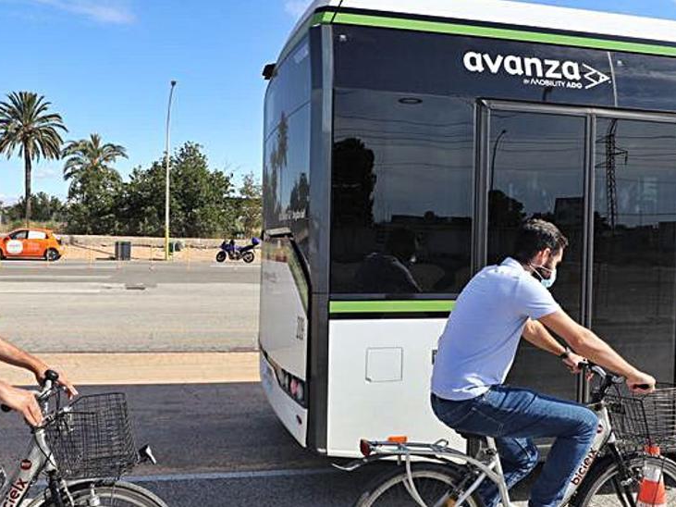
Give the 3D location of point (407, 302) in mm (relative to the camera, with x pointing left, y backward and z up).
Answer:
(-411, -4897, -288)

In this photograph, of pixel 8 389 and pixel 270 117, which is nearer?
pixel 8 389

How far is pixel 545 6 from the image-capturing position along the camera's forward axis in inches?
208

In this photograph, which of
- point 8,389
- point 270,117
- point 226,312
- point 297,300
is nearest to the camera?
point 8,389

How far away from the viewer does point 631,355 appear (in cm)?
537

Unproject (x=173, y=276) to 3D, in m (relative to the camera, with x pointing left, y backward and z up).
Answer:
(5.73, -28.69, -0.79)

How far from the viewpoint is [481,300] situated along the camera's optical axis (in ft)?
11.6

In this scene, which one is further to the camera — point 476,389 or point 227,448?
point 227,448

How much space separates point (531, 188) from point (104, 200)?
56263 millimetres

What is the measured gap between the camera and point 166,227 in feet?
138

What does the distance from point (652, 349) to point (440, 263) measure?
1.60 meters

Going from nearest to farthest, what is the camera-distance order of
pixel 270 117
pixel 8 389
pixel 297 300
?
pixel 8 389
pixel 297 300
pixel 270 117

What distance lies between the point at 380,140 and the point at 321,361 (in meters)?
1.33

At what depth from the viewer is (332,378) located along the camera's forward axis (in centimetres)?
480

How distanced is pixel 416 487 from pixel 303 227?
189 centimetres

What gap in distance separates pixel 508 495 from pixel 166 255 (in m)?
39.8

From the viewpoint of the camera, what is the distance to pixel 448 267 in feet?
16.3

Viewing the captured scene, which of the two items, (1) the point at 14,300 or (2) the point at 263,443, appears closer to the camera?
(2) the point at 263,443

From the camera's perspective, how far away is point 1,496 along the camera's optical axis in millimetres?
3386

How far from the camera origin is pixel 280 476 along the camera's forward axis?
5928 mm

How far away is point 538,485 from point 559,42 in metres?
2.82

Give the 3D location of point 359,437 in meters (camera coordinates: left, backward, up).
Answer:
(-0.13, -4.88, -1.09)

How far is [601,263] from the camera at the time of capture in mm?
5255
